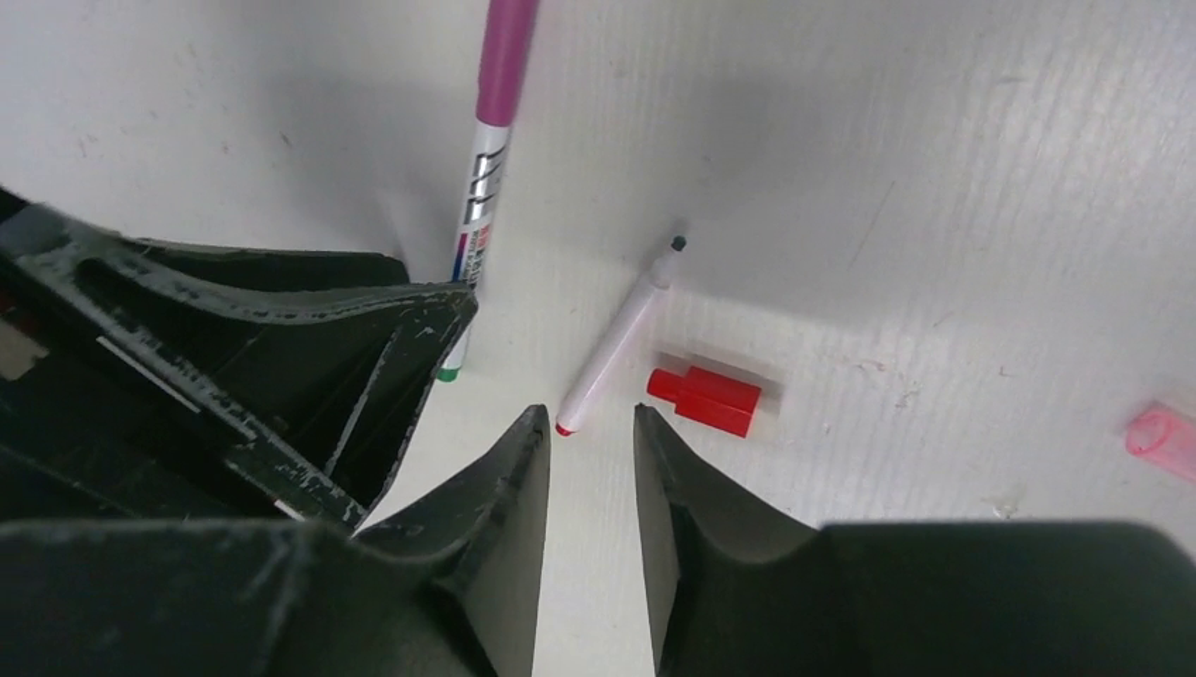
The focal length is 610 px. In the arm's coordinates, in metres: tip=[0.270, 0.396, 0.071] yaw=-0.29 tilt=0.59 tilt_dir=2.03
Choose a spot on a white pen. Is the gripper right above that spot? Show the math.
White pen: pixel (653, 282)
Going straight down, the gripper lands at: (663, 333)
Offset right in the image ≈ -0.002 m
Offset up in the image ≈ 0.018 m
Image right, in the arm's axes = (cos(yaw), sin(yaw)) = (cos(-0.29), sin(-0.29)) = (0.958, -0.286)
Image up, in the arm's axes = (-sin(yaw), cos(yaw)) = (0.286, 0.958)
Move = offset right × image right + offset up × image up = -0.002 × (0.958, -0.286) + 0.018 × (0.286, 0.958) = (0.003, 0.018) m
Goal = tip + move = (0.270, 0.396) + (0.003, 0.018) = (0.273, 0.414) m
Length of the move = √(0.003² + 0.018²) = 0.018 m
Lined up (within 0.02 m)? 0.018 < 0.02, so yes
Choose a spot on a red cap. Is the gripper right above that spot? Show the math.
Red cap: pixel (715, 401)
Going straight down, the gripper lands at: (663, 333)
Offset right in the image ≈ 0.020 m
Offset up in the image ≈ -0.014 m
Image right, in the arm's axes = (cos(yaw), sin(yaw)) = (cos(-0.29), sin(-0.29)) = (0.958, -0.286)
Image up, in the arm's axes = (-sin(yaw), cos(yaw)) = (0.286, 0.958)
Move = offset right × image right + offset up × image up = 0.020 × (0.958, -0.286) + (-0.014) × (0.286, 0.958) = (0.015, -0.019) m
Goal = tip + move = (0.270, 0.396) + (0.015, -0.019) = (0.285, 0.377) m
Length of the move = √(0.015² + (-0.019)²) = 0.024 m
Lined up (within 0.02 m)? 0.024 ≥ 0.02, so no
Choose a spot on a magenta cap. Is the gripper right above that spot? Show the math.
Magenta cap: pixel (504, 85)
Going straight down, the gripper lands at: (663, 333)
Offset right in the image ≈ -0.047 m
Offset up in the image ≈ 0.071 m
Image right, in the arm's axes = (cos(yaw), sin(yaw)) = (cos(-0.29), sin(-0.29)) = (0.958, -0.286)
Image up, in the arm's axes = (-sin(yaw), cos(yaw)) = (0.286, 0.958)
Move = offset right × image right + offset up × image up = -0.047 × (0.958, -0.286) + 0.071 × (0.286, 0.958) = (-0.025, 0.081) m
Goal = tip + move = (0.270, 0.396) + (-0.025, 0.081) = (0.245, 0.477) m
Length of the move = √((-0.025)² + 0.081²) = 0.085 m
Lined up (within 0.02 m)? 0.085 ≥ 0.02, so no
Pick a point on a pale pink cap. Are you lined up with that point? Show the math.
Pale pink cap: pixel (1160, 433)
Going straight down, the gripper lands at: (663, 333)
Offset right in the image ≈ 0.127 m
Offset up in the image ≈ -0.002 m
Image right, in the arm's axes = (cos(yaw), sin(yaw)) = (cos(-0.29), sin(-0.29)) = (0.958, -0.286)
Image up, in the arm's axes = (-sin(yaw), cos(yaw)) = (0.286, 0.958)
Move = offset right × image right + offset up × image up = 0.127 × (0.958, -0.286) + (-0.002) × (0.286, 0.958) = (0.121, -0.038) m
Goal = tip + move = (0.270, 0.396) + (0.121, -0.038) = (0.391, 0.358) m
Length of the move = √(0.121² + (-0.038)²) = 0.127 m
Lined up (within 0.02 m)? 0.127 ≥ 0.02, so no
